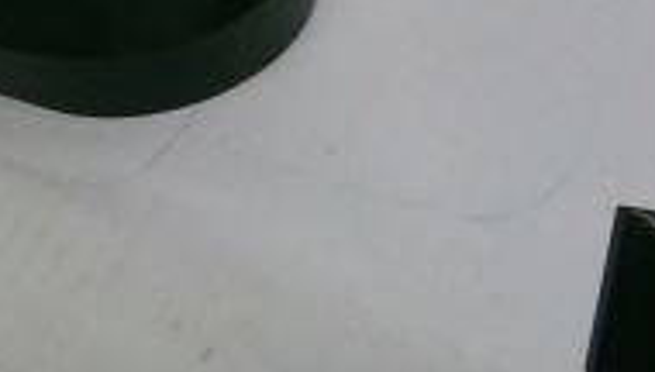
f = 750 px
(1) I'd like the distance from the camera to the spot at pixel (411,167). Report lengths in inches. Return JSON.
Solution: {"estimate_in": 10.4}
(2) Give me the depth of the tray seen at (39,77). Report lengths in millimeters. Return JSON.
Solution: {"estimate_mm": 274}
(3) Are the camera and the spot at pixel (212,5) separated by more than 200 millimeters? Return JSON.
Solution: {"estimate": true}
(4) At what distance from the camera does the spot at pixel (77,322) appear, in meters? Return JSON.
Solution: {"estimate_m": 0.225}
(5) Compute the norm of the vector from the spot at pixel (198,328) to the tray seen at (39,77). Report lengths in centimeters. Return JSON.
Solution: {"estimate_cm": 12.2}
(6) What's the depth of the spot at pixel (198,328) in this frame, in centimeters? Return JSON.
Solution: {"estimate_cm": 22.3}
